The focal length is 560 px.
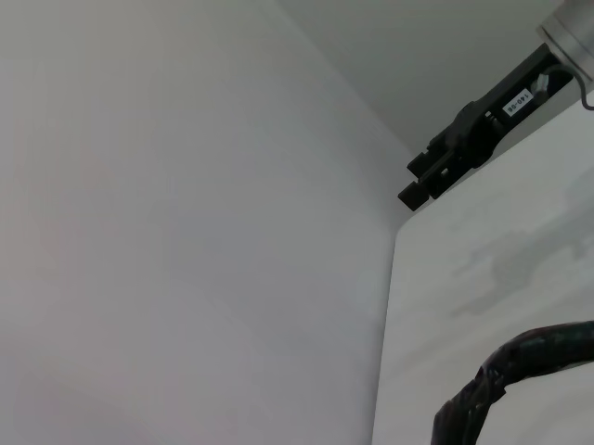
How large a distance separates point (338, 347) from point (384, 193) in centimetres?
33.3

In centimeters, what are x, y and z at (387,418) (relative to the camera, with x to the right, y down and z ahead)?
(8.5, 17.1, 50.1)

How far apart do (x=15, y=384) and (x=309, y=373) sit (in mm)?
257

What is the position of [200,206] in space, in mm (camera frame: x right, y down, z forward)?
(-81, -17, 503)

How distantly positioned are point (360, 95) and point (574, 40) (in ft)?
1.62

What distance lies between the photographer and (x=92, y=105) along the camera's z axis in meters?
0.46

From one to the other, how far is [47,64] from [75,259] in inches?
6.72

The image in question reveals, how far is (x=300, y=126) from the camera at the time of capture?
2.384 ft

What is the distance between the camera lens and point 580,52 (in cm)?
40.7

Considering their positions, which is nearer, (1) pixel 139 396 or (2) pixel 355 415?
(1) pixel 139 396

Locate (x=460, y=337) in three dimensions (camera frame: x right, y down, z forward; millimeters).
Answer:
(151, 101, 507)

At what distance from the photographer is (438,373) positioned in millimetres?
492

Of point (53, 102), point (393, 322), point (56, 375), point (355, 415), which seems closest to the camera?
point (56, 375)

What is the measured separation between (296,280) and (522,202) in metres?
0.26

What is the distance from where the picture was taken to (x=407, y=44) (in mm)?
829

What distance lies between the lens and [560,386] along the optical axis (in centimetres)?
39.4

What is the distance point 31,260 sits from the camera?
1.156ft

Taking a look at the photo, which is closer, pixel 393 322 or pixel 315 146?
pixel 393 322

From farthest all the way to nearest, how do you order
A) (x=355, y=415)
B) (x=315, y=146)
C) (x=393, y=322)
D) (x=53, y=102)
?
(x=315, y=146) > (x=393, y=322) > (x=355, y=415) > (x=53, y=102)

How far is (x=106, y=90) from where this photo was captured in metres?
0.48

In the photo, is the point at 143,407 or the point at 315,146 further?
the point at 315,146

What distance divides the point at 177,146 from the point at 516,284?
1.078 feet

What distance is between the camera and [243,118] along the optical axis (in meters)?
0.63
